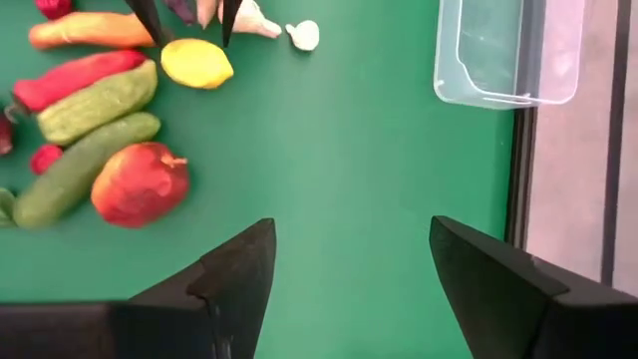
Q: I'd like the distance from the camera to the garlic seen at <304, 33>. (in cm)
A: 37.6 cm
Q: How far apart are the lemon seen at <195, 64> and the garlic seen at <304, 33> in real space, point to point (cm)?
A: 13.1 cm
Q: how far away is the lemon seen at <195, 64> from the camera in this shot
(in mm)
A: 326 mm
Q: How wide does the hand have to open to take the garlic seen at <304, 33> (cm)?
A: 3.2 cm
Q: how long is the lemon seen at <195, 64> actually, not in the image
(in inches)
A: 2.7 in
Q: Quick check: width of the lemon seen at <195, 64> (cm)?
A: 4.8 cm
